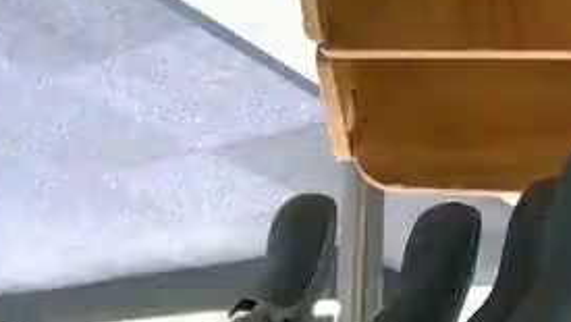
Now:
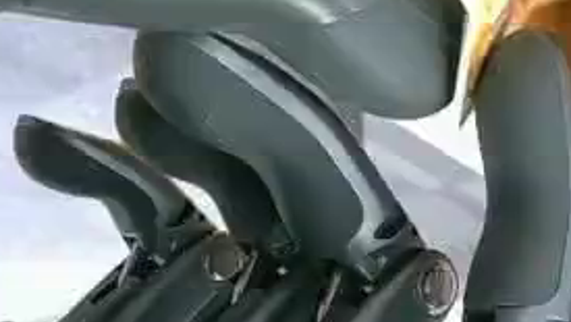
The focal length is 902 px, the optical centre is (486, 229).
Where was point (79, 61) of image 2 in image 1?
[110, 32]
